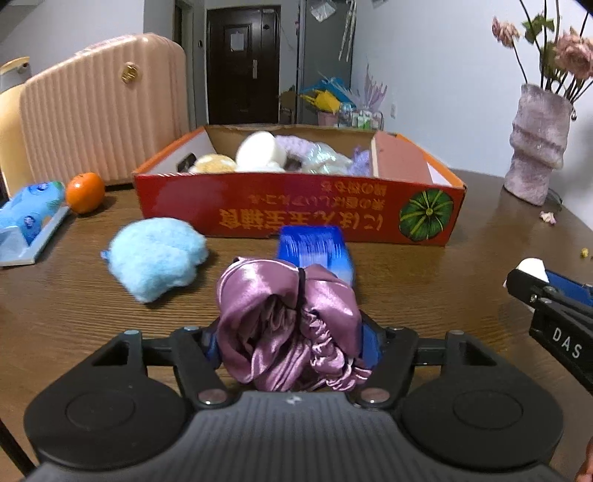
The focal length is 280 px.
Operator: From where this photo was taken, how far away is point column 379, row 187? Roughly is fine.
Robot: Approximately 23 cm.
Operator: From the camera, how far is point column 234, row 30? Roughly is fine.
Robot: Approximately 324 cm.
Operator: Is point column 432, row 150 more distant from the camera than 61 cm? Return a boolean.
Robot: True
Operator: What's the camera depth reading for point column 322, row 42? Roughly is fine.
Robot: Approximately 218 cm.
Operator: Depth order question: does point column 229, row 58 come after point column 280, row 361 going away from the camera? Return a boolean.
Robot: True
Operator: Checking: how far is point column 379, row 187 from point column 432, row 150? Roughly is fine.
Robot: Approximately 117 cm.
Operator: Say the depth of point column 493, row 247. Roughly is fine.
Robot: Approximately 27 cm.
